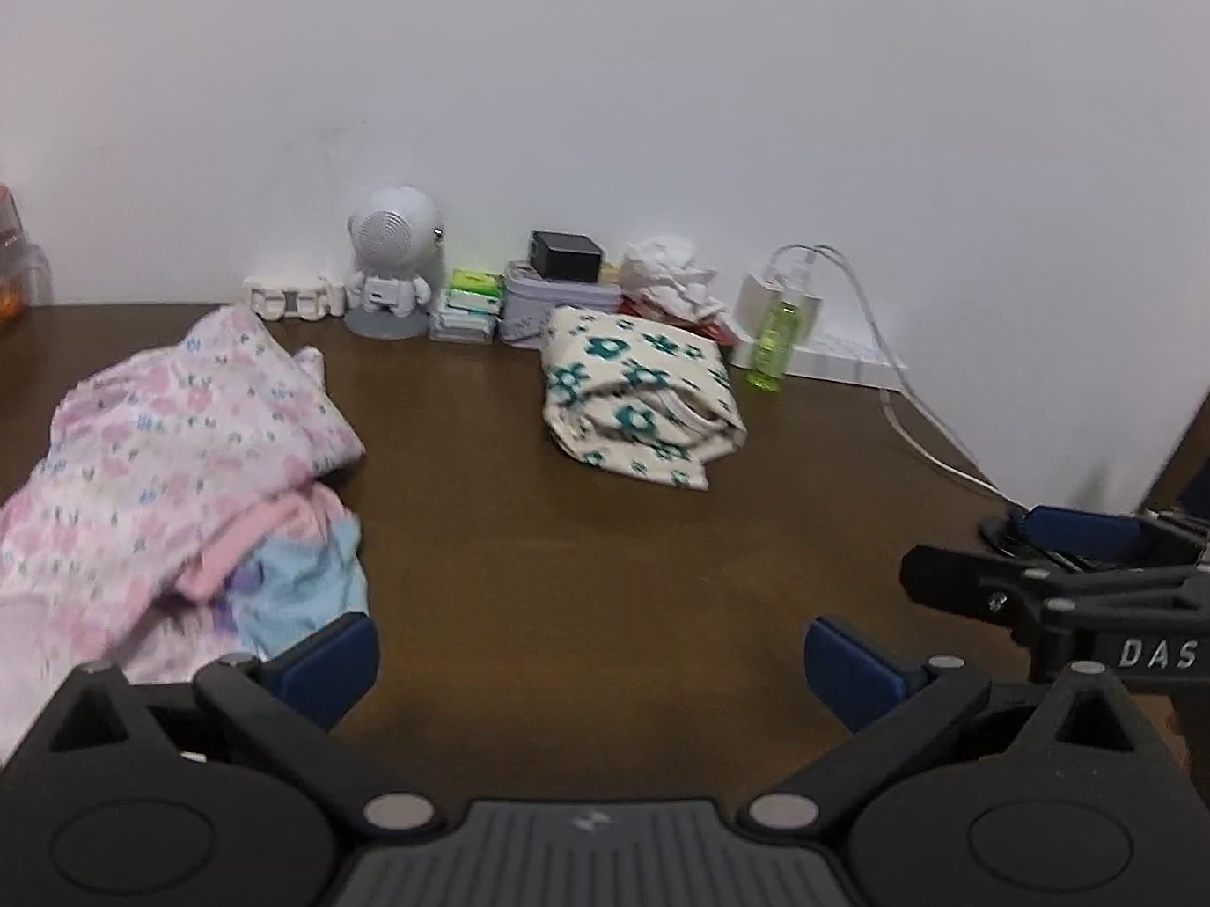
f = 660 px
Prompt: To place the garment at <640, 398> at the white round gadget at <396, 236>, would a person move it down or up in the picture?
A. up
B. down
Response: A.

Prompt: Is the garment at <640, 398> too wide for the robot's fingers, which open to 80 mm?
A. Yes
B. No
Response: A.

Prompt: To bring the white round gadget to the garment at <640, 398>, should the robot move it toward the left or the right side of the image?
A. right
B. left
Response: A.

